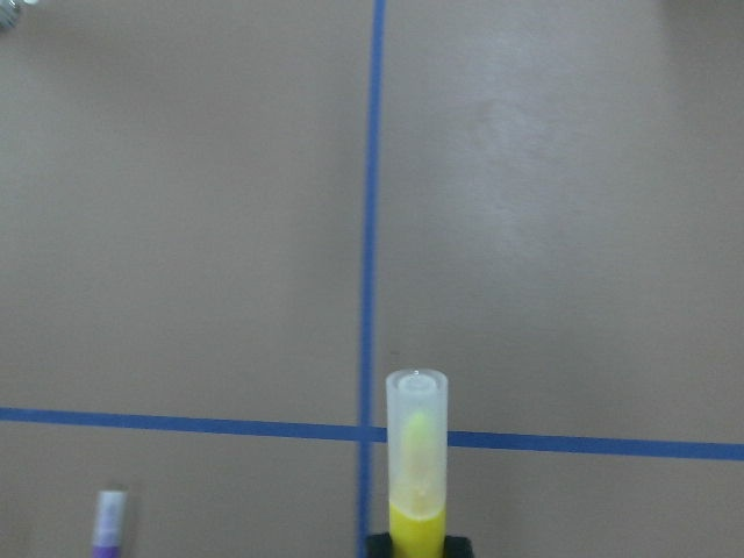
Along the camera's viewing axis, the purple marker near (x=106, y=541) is 39 centimetres out.
